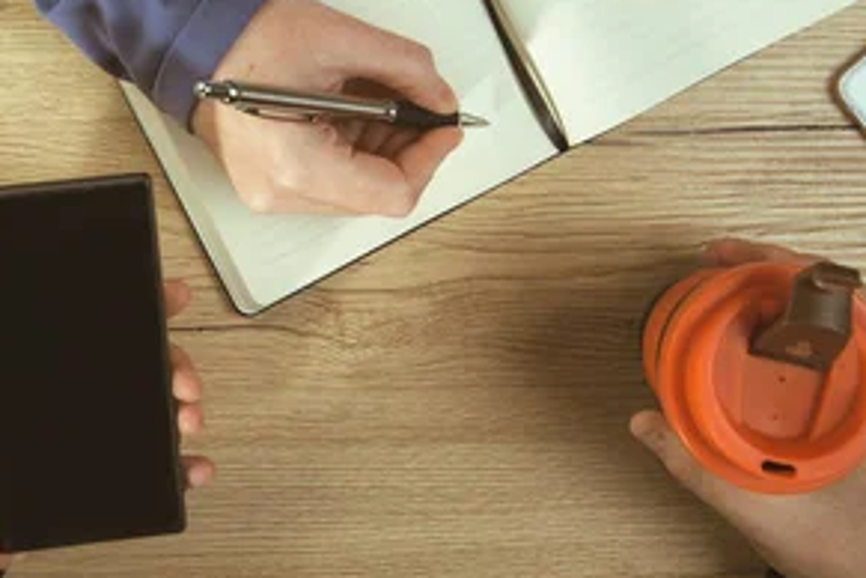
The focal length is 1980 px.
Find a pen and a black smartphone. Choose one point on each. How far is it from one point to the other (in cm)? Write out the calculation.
Pen: at (328, 105), depth ≈ 73.2 cm
Black smartphone: at (69, 361), depth ≈ 72.4 cm
Difference in the image plane ≈ 13.3 cm
Depth difference = 73.2 − 72.4 = 0.8 cm
Distance = √(difference in the image plane² + depth difference²) = √(13.3² + 0.8²) = 13.3 cm
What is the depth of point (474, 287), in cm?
81.6
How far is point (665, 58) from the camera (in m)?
0.81
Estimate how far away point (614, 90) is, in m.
0.80
